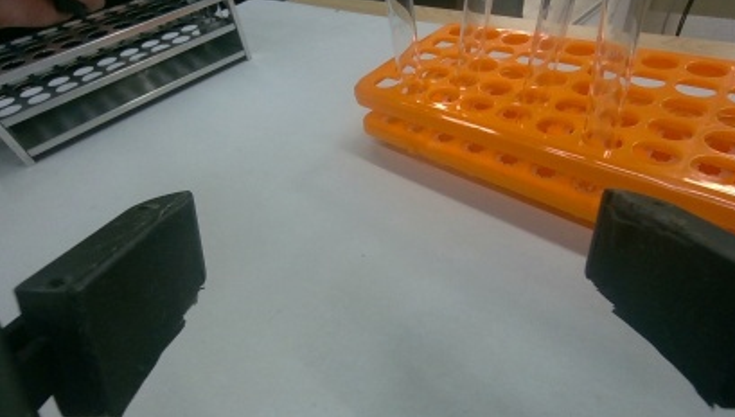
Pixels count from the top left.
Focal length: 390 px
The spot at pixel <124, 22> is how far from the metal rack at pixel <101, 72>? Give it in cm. roughly 5.4cm
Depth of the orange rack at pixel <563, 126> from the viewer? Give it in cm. roughly 20.3cm
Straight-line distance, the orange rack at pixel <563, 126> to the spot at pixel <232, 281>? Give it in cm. roughly 19.6cm
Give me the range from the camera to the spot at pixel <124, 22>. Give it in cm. roughly 37.1cm
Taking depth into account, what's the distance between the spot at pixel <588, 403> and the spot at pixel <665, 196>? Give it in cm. roughly 9.3cm
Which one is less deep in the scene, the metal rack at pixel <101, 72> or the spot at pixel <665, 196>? the spot at pixel <665, 196>
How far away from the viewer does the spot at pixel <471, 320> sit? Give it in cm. roughly 18.1cm
